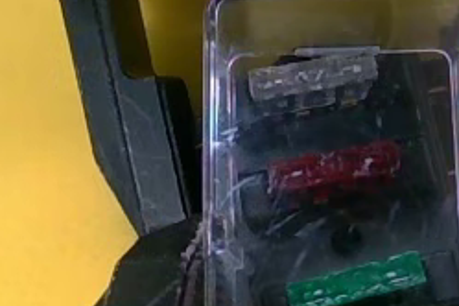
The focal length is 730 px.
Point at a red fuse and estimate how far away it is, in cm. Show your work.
Location: (360, 168)
Endpoints: (270, 186), (399, 162)
Apparent span = √((399 - 270)² + (186 - 162)²) = 131 px
Real span ≈ 1.8 cm
Distance = focal length · real span / apparent span = 730 · 1.8 / 131 = 10.0 cm
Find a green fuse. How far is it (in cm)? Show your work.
Location: (400, 271)
Endpoints: (288, 301), (423, 266)
Apparent span = √((423 - 288)² + (301 - 266)²) = 139 px
Real span ≈ 1.8 cm
Distance = focal length · real span / apparent span = 730 · 1.8 / 139 = 9.5 cm
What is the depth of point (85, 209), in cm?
12.6
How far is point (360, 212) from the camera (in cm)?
9.8
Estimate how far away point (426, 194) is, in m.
0.099
